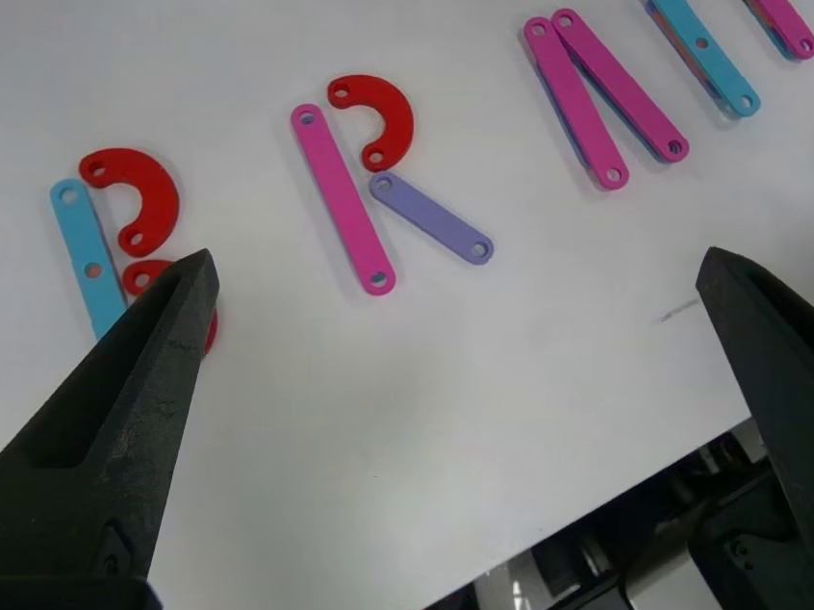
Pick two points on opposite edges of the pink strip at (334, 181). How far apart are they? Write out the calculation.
True size: about 13.1 cm
Edges: (301, 105), (384, 294)
Size in pixels = sqrt((384 - 301)^2 + (294 - 105)^2) = 206 px
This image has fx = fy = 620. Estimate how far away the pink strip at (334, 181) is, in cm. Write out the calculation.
Distance from the camera = focal length * true size / size in pixels = 620 * 13.1 / 206 = 39.4 cm
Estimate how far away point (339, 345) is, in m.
0.364
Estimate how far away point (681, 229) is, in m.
0.394
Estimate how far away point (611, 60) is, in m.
0.408
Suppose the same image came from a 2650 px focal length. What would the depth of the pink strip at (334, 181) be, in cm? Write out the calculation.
Distance from the camera = focal length * true size / size in pixels = 2650 * 13.1 / 206 = 168.5 cm
